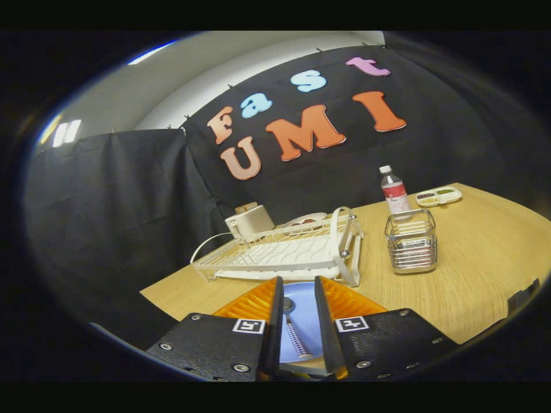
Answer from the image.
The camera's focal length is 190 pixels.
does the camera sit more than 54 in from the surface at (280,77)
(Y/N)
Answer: N
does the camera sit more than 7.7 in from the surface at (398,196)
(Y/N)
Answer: Y
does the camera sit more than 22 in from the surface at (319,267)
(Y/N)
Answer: N
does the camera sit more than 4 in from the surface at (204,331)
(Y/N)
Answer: N
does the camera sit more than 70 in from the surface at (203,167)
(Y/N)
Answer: N
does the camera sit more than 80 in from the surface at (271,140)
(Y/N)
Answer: N
